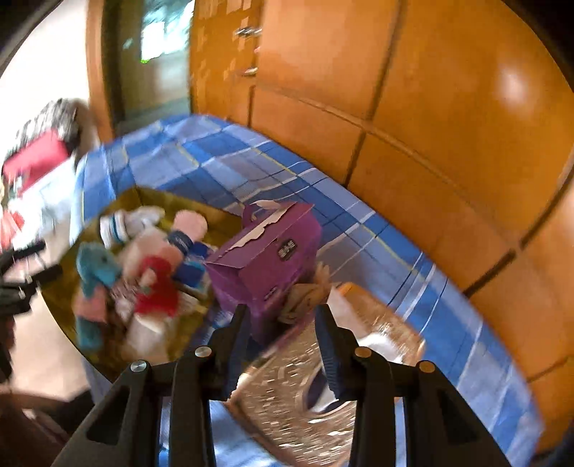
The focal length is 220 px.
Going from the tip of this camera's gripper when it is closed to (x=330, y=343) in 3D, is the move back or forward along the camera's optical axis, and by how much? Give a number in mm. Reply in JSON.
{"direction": "back", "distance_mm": 44}

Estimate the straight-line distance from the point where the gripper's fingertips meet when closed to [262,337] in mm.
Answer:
128

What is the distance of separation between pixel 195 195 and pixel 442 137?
48.2 cm

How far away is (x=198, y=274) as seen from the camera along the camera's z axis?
27.7 cm

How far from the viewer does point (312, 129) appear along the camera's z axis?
1.578ft

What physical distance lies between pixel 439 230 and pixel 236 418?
45.1 centimetres

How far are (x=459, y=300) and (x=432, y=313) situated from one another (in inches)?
4.07

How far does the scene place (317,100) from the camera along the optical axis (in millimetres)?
421

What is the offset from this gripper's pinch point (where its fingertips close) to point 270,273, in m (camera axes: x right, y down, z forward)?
(-0.011, -0.017, 0.053)

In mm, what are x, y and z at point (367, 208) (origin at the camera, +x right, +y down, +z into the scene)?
(184, -92, 448)

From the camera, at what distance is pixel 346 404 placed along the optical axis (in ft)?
0.436

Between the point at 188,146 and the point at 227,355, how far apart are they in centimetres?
62.5

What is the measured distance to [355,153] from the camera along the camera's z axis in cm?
43.2

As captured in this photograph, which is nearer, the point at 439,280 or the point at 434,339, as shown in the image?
the point at 434,339

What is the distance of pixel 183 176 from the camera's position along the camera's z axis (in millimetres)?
449

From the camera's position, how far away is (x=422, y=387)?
53mm

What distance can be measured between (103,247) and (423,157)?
21.45 inches

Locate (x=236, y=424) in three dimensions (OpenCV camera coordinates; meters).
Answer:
(-0.052, 0.196, 0.189)

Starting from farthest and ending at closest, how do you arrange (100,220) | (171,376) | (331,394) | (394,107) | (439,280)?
1. (439,280)
2. (394,107)
3. (100,220)
4. (331,394)
5. (171,376)

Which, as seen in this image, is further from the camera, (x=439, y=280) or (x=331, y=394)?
(x=439, y=280)

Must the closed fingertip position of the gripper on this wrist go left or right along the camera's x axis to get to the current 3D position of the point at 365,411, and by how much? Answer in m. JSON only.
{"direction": "right", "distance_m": 0.023}

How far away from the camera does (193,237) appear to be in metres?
0.312

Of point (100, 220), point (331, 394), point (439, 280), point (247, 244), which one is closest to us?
point (331, 394)

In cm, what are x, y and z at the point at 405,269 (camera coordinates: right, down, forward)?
(22.6, 3.5, 36.0)

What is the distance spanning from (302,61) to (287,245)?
1.577 ft

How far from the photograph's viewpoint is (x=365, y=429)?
0.136 ft

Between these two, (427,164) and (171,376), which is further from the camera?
(427,164)
